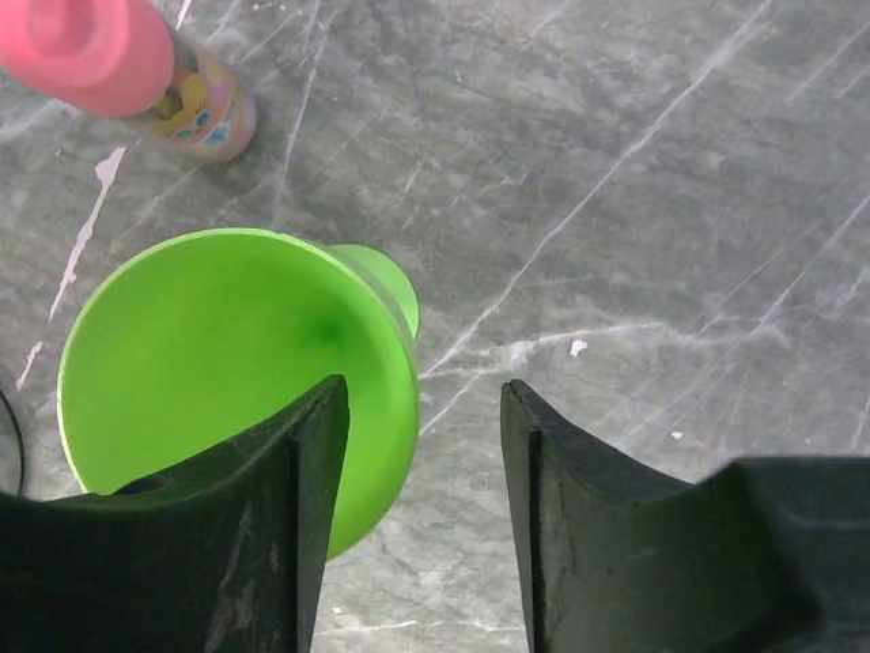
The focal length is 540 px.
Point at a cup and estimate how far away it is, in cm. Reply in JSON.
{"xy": [215, 327], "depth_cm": 15.6}
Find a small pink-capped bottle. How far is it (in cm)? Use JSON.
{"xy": [106, 57], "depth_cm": 15.3}
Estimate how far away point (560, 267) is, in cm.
28.4
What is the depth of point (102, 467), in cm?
12.6
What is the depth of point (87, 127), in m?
0.270
